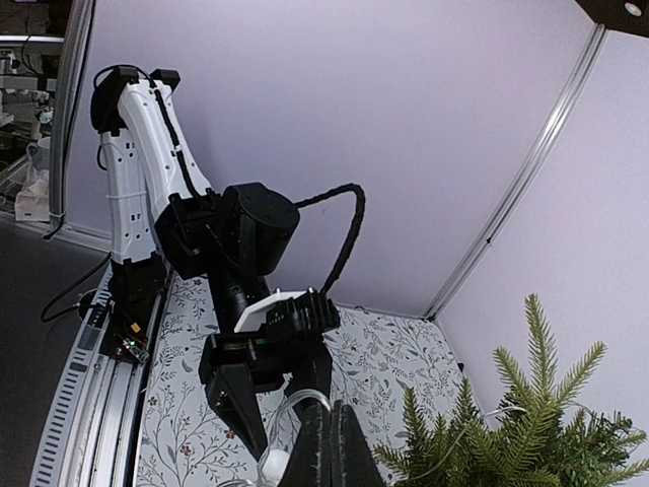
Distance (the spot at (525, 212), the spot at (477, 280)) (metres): 0.227
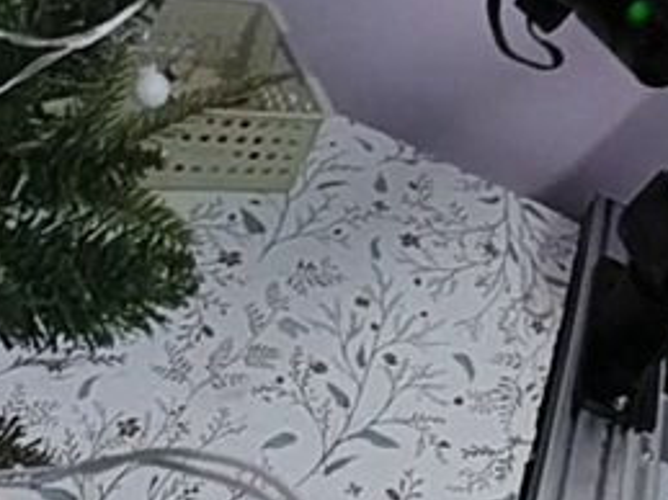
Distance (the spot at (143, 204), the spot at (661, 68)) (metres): 0.271
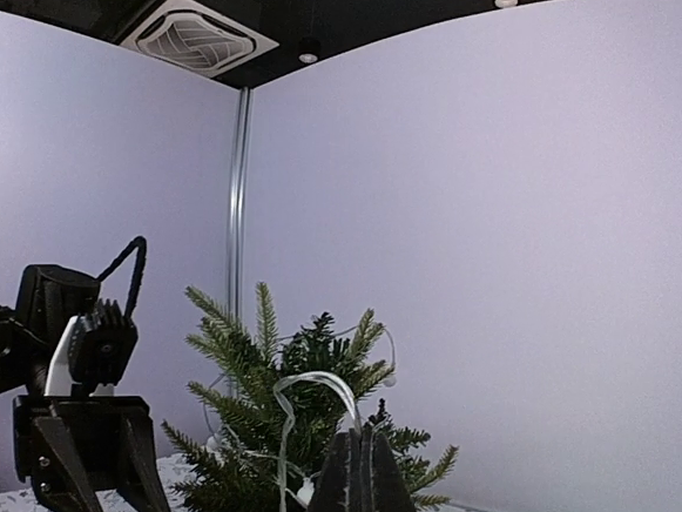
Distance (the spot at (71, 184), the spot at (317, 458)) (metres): 0.740
